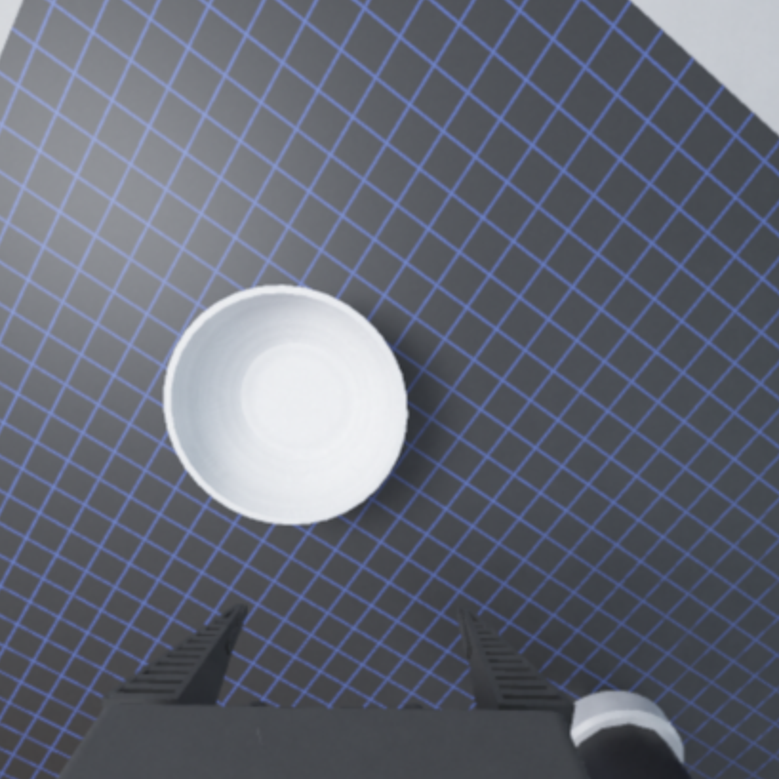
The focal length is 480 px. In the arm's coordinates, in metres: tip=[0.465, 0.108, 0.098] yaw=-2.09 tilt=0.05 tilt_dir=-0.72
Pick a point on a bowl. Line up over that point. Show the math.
Bowl: pixel (284, 404)
Going straight down, the gripper lands at: (363, 497)
Gap right in the picture ≈ -0.048 m
Gap up in the picture ≈ 0.044 m
Picture right, in the arm's axes = (cos(yaw), sin(yaw)) = (cos(-2.09), sin(-2.09)) = (-0.496, -0.868)
Picture up, in the arm's axes = (-sin(yaw), cos(yaw)) = (0.868, -0.496)
Move = gap right × picture right + gap up × picture up = -0.048 × (-0.496, -0.868) + 0.044 × (0.868, -0.496) = (0.062, 0.020) m
New position = tip + move = (0.465, 0.108) + (0.062, 0.020) = (0.527, 0.128) m
Distance to move = √(0.062² + 0.020²) = 0.065 m
Lined up before the move (within 0.02 m)? 0.065 ≥ 0.02, so no
